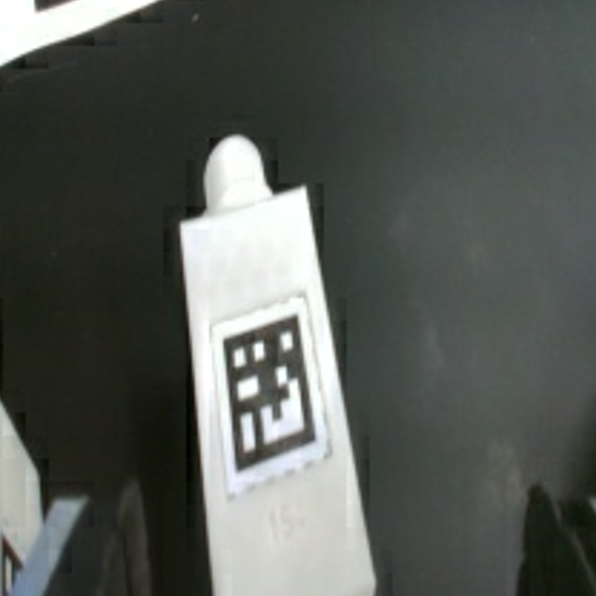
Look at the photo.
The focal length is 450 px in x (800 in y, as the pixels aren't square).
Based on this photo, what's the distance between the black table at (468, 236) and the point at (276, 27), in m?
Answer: 0.092 meters
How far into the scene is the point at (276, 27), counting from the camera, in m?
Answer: 0.190 meters
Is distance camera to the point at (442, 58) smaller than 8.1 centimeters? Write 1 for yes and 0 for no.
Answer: 0
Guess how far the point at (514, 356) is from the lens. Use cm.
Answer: 15.7 centimeters
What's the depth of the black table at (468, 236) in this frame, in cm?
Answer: 16.9 centimeters
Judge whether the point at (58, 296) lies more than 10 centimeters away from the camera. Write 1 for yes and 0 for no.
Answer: 1
